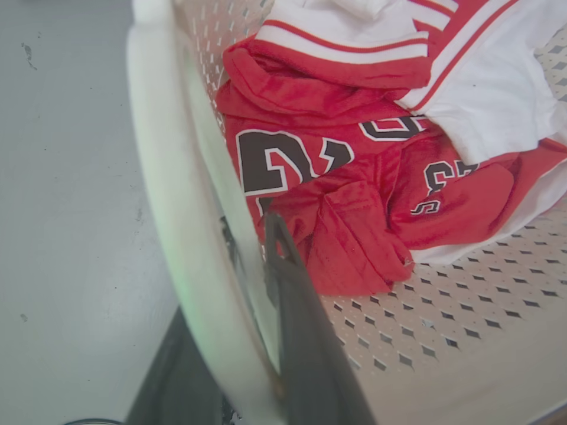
what is distance between the red-and-white jersey at (355, 194) and pixel (557, 215)
Reply in plain English. Estimated: 0.158 m.
I want to know how far pixel (359, 111) is from the camera. Reply in plain English. It's about 0.220 m away.
depth from camera for the red-and-white jersey at (355, 194)
Reply in plain English. 0.224 m, roughly.
I'm wondering how far pixel (554, 109) is from pixel (359, 111). Reply in plain English. It comes to 0.161 m.
What's the depth to pixel (412, 225)? Reply in plain English. Looks like 0.232 m.
Can you tell how far pixel (528, 251) is from the camera? Reply in plain English. Roughly 0.214 m from the viewpoint.
Looking at this photo, what's the depth of pixel (554, 109)? Reply in plain English. Approximately 0.236 m.
